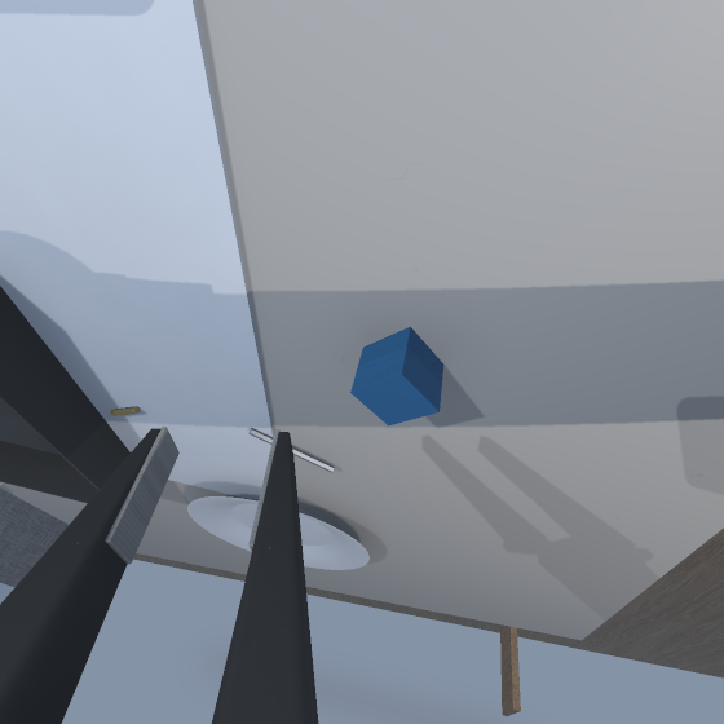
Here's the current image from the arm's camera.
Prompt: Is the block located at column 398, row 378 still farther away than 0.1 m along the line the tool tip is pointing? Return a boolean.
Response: false

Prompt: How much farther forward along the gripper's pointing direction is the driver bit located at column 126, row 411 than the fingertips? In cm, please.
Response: 13.3

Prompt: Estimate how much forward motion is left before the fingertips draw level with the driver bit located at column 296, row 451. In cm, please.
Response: 11.1

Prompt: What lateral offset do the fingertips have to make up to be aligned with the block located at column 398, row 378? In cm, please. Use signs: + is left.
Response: -6.0

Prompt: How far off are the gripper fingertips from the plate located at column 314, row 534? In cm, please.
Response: 38.8

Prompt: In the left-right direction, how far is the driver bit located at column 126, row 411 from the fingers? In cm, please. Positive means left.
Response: +15.2

